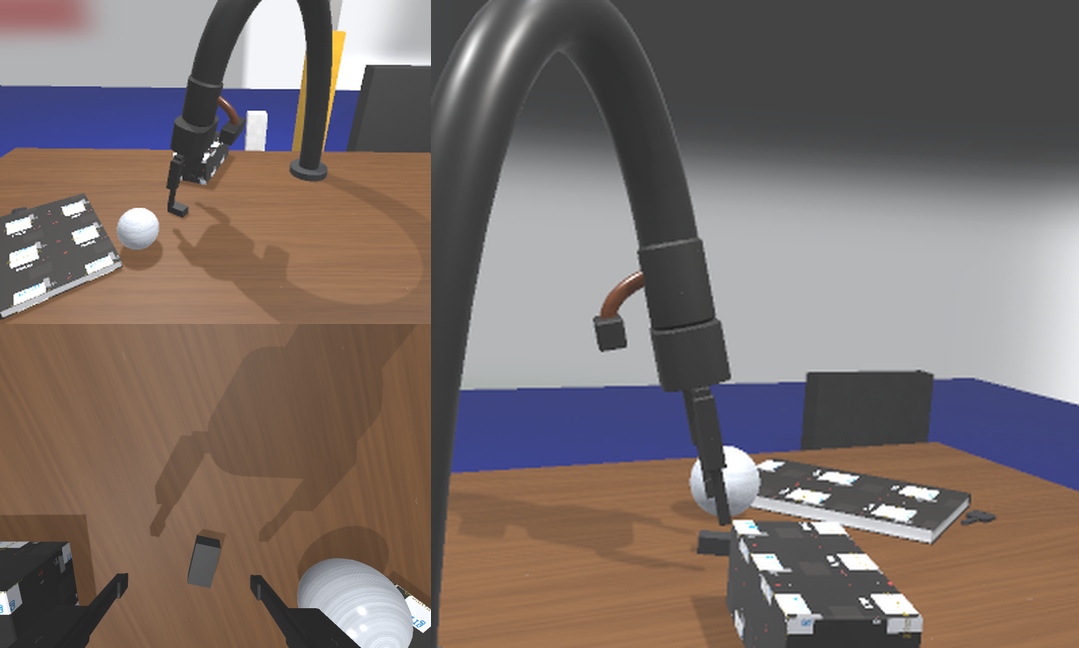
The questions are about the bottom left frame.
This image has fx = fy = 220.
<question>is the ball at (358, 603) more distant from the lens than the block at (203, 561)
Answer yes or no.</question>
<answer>No</answer>
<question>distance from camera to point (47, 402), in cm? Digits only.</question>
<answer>15</answer>
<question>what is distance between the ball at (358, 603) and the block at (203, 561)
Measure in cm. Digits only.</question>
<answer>10</answer>
